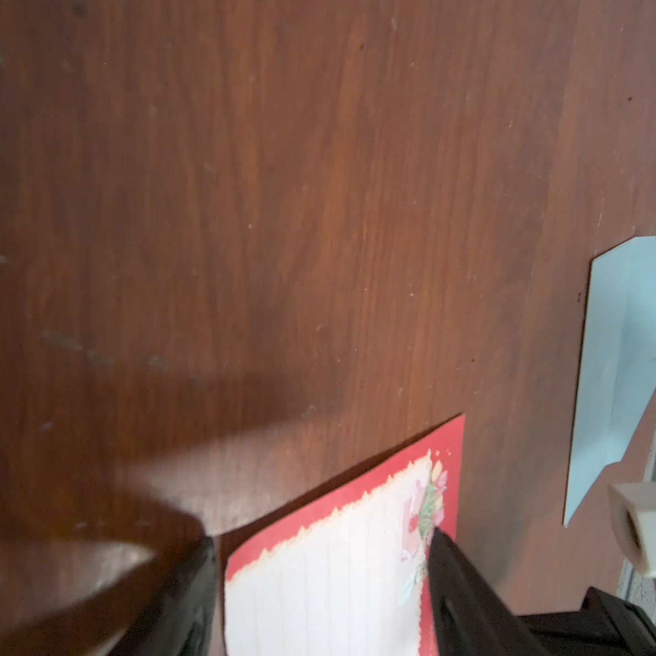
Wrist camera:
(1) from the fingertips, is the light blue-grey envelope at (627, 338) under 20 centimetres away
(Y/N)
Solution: N
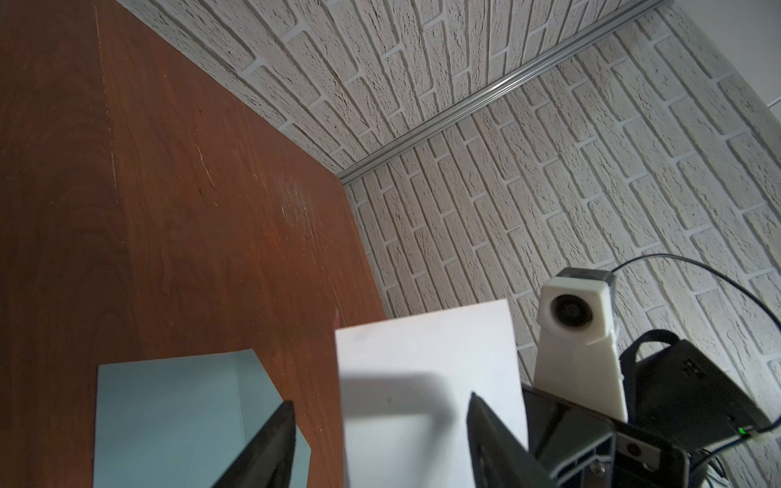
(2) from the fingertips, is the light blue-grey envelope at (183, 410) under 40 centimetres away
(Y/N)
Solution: Y
